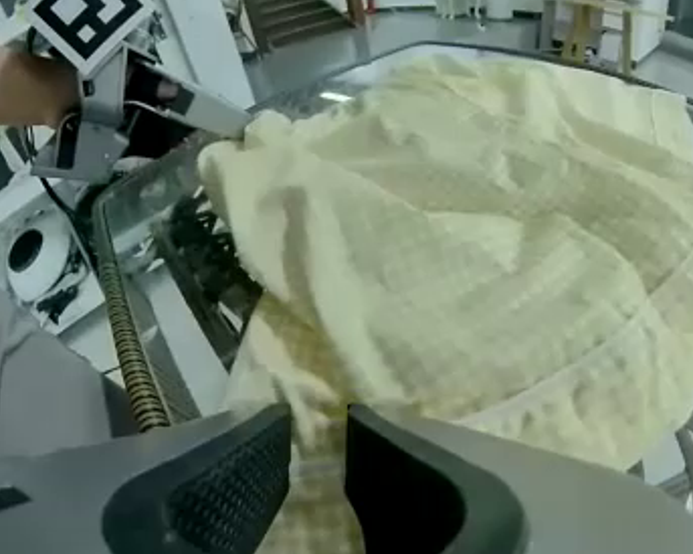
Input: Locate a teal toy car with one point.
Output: This image doesn't seem to have a teal toy car in it.
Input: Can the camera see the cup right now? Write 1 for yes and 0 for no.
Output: 0
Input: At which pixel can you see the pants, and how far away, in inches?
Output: x=477, y=245, 5.2in
